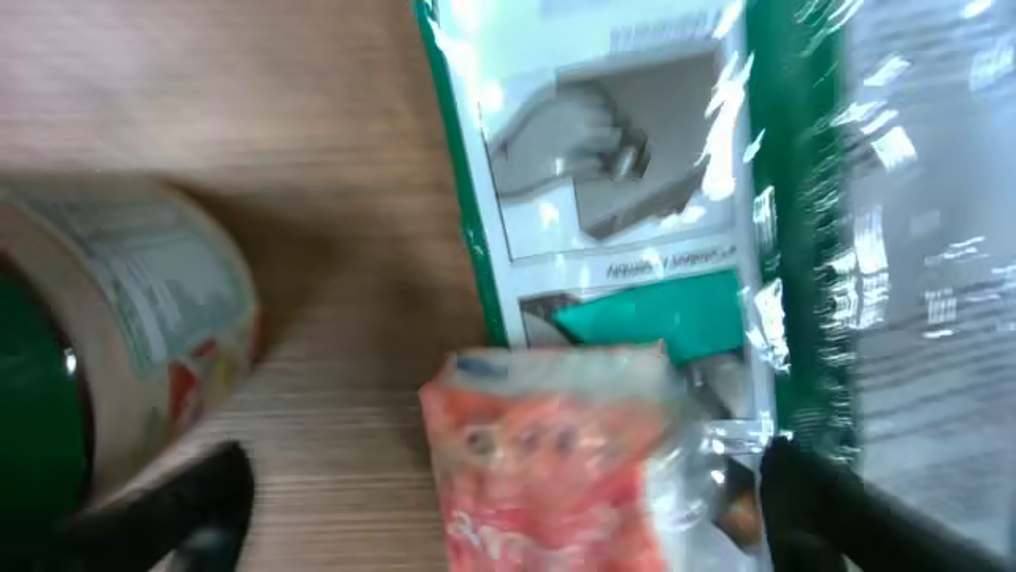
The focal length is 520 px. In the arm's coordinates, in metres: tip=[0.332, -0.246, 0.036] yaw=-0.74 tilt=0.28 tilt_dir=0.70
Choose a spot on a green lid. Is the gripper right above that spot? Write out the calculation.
Green lid: pixel (43, 458)
Where the gripper would land: (502, 436)
Gap right in the image ≈ -0.064 m
Gap up in the image ≈ 0.014 m (as if seen from straight overhead; perspective puts the point's pixel below the landing spot)
Image right, in the arm's axes = (cos(yaw), sin(yaw)) = (cos(-0.74), sin(-0.74)) = (0.738, -0.674)
Image up, in the arm's axes = (-sin(yaw), cos(yaw)) = (0.674, 0.738)
Move = gap right × image right + gap up × image up = -0.064 × (0.738, -0.674) + 0.014 × (0.674, 0.738) = (-0.038, 0.053) m
New position = tip + move = (0.332, -0.246) + (-0.038, 0.053) = (0.294, -0.193) m
Distance to move = √((-0.038)² + 0.053²) = 0.065 m
Lined up (within 0.02 m)? 0.065 ≥ 0.02, so no
